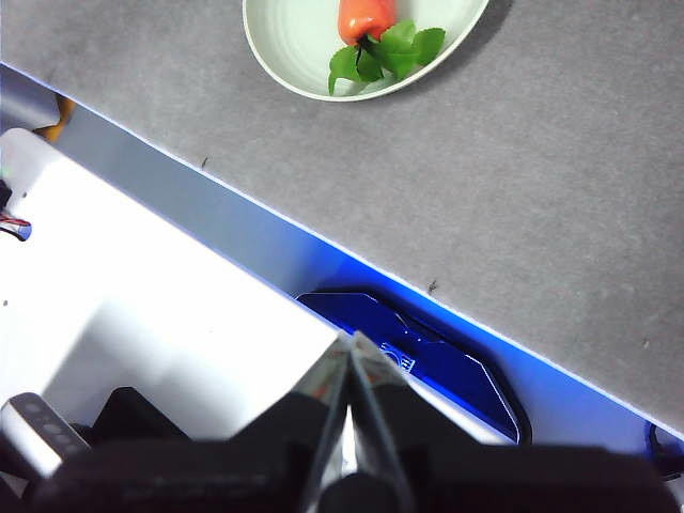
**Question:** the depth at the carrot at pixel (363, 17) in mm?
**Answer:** Around 331 millimeters

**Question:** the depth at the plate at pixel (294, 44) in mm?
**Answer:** Around 397 millimeters

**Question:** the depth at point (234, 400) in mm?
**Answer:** Around 364 millimeters

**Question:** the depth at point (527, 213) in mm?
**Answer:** Around 316 millimeters

